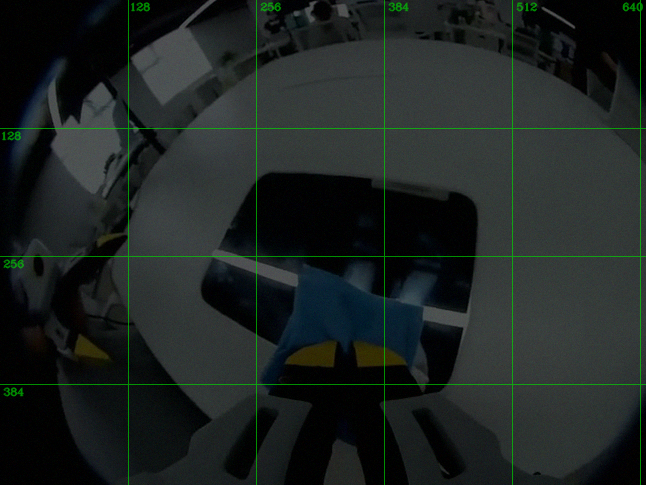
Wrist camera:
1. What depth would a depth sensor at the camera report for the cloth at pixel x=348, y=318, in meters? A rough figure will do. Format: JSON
{"value_m": 0.12}
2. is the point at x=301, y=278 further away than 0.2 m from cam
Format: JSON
{"value": false}
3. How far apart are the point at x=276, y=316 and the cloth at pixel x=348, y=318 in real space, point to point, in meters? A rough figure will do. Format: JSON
{"value_m": 0.06}
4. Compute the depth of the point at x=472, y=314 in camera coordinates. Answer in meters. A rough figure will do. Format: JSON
{"value_m": 0.12}
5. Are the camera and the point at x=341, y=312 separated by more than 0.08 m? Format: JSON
{"value": true}
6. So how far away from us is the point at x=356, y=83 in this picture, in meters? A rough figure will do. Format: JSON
{"value_m": 0.31}
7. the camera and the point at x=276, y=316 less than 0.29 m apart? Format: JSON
{"value": true}
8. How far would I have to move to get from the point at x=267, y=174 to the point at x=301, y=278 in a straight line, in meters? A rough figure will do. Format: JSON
{"value_m": 0.15}
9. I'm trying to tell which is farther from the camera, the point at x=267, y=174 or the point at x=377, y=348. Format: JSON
{"value": "point at x=267, y=174"}
